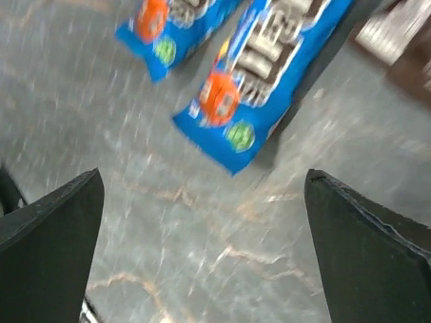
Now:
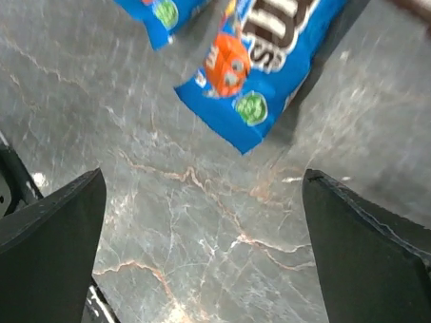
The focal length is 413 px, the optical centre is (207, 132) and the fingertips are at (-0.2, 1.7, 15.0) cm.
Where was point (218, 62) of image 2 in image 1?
[211, 95]
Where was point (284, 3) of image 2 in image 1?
[269, 48]
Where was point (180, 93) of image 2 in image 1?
[176, 121]
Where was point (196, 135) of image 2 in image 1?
[188, 159]
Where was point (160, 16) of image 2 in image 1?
[159, 54]
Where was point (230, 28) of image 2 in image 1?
[222, 67]
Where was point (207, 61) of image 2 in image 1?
[201, 94]
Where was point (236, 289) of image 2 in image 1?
[222, 297]
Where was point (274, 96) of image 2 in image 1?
[260, 126]
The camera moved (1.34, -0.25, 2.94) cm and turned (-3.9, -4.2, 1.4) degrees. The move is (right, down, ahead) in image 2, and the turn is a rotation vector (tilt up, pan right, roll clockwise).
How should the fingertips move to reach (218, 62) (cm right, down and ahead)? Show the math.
In image 1: (211, 95)
Lens distortion: small
Without the rotation = (211, 95) rotated by (3.9, 4.2, -1.4) degrees = (240, 66)
Shift in x = 240 - 218 = 22 px
Pixels from centre = 240 - 207 = 33 px
Depth = (focal length * move right - pixels from centre * move ahead) / shift = (413 * 1.34 - 33 * 2.94) / 22 = (553.42 - 97.02) / 22 = 456.4 / 22 = 20.7 cm
Right of the camera = (x - centre x) * depth / focal length = (218 - 207) * 20.7 / 413 = 0.6 cm
Down from the camera = (y - centre y) * depth / focal length = (62 - 132) * 20.7 / 413 = -3.5 cm
Offset = (right, down, depth) - fingertips = (0.6, -3.5, 20.7) - (-0.2, 1.7, 15.0) = (0.8, -5.2, 5.7) cm
Between the fingers? no
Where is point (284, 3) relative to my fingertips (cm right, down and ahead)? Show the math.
In image 1: (269, 48)
Lens distortion: small
Without the rotation = (269, 48) rotated by (3.9, 4.2, -1.4) degrees = (299, 15)
Shift in x = 299 - 284 = 15 px
Pixels from centre = 299 - 207 = 92 px
Depth = (focal length * move right - pixels from centre * move ahead) / shift = (413 * 1.34 - 92 * 2.94) / 15 = (553.42 - 270.48) / 15 = 282.94 / 15 = 18.9 cm
Right of the camera = (x - centre x) * depth / focal length = (284 - 207) * 18.9 / 413 = 3.5 cm
Down from the camera = (y - centre y) * depth / focal length = (3 - 132) * 18.9 / 413 = -5.9 cm
Offset = (right, down, depth) - fingertips = (3.5, -5.9, 18.9) - (-0.2, 1.7, 15.0) = (3.7, -7.6, 3.9) cm
Between the fingers? no
